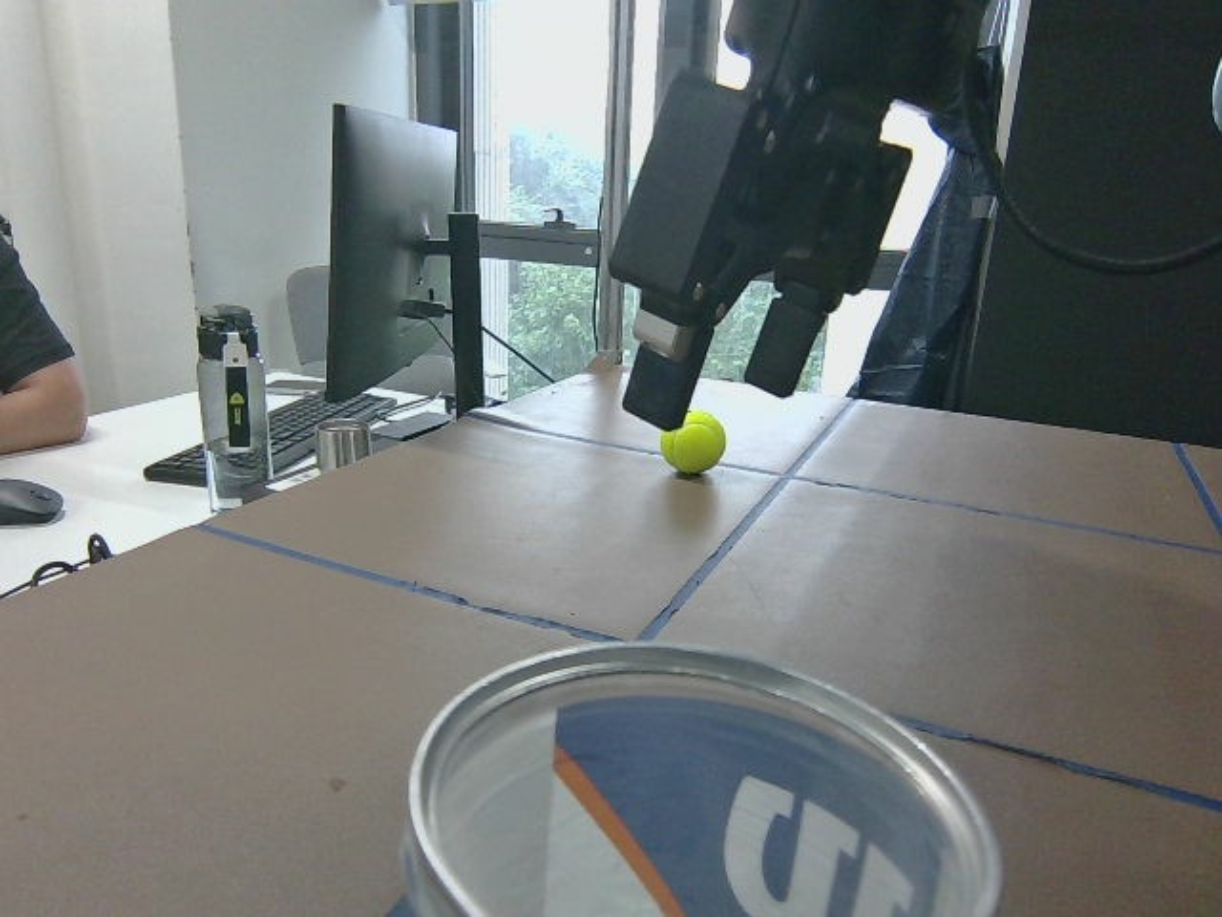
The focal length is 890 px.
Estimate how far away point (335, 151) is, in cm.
91.1
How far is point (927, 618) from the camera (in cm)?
63.3
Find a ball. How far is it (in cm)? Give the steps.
Pixel: (694, 447)
Endpoints: (670, 464), (718, 424)
Size in pixels = sqrt((718 - 670)^2 + (464 - 424)^2) = 62 px
True size ≈ 6.3 cm
Depth = focal length * true size / size in pixels = 890 * 6.3 / 62 = 90.4 cm
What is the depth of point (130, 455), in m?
1.19
